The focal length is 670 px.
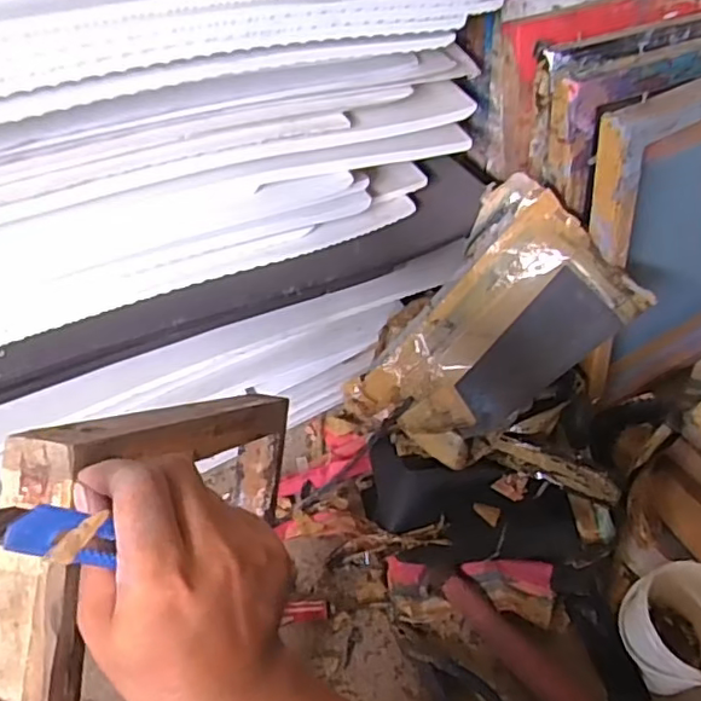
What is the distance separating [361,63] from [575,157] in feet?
0.855

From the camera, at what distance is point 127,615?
0.284 m

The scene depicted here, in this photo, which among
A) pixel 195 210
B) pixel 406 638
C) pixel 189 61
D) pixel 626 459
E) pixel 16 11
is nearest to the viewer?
pixel 16 11

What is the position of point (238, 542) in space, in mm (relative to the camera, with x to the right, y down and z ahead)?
(-51, 89, 312)

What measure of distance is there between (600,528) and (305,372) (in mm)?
428

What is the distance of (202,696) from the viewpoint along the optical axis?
299 mm

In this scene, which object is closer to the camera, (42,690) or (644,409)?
(42,690)

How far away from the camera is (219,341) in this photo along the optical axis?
78.8cm

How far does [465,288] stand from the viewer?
31.93 inches

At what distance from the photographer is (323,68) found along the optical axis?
2.121ft

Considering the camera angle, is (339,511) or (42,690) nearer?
(42,690)

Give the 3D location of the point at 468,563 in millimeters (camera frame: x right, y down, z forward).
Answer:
(147, 264, 814)

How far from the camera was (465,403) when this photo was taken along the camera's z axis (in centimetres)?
82.9

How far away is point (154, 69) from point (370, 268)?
335 mm

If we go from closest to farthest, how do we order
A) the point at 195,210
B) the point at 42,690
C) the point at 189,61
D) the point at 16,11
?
the point at 42,690, the point at 16,11, the point at 189,61, the point at 195,210

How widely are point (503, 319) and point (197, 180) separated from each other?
378mm

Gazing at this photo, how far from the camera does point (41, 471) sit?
0.326 metres

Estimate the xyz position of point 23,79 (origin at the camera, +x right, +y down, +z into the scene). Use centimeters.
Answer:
(-23.6, -19.7, 51.6)

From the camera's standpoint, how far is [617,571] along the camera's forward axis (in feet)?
2.618

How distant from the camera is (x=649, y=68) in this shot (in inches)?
28.77

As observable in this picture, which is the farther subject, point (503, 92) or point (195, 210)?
point (503, 92)

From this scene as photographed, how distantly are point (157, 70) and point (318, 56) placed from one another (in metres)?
0.146

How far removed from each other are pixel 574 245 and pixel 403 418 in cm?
30.2
